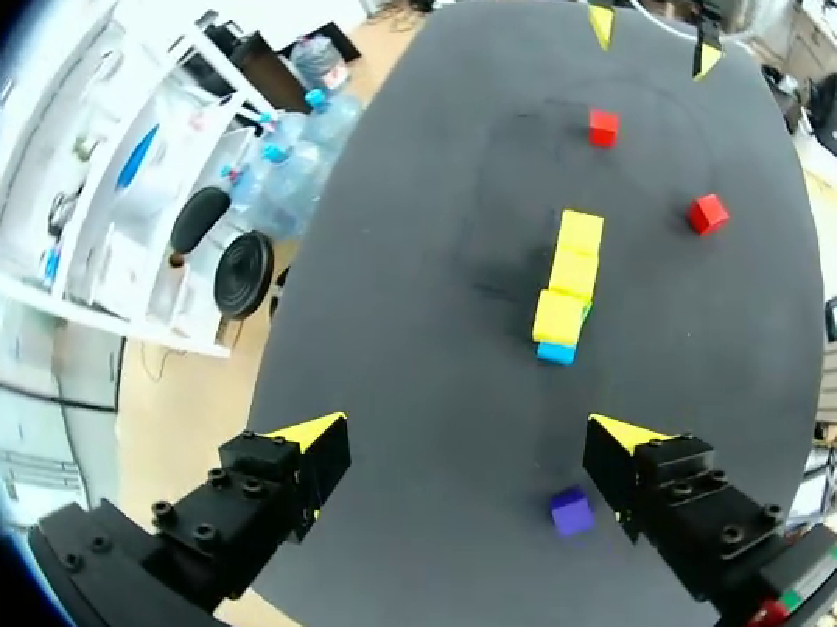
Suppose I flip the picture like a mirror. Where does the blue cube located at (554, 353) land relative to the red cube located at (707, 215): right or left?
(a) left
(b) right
b
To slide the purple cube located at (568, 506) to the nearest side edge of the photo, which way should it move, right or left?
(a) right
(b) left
a
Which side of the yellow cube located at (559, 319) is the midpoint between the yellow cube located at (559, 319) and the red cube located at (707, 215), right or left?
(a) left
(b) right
b
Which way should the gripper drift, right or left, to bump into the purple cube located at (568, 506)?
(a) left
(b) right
b
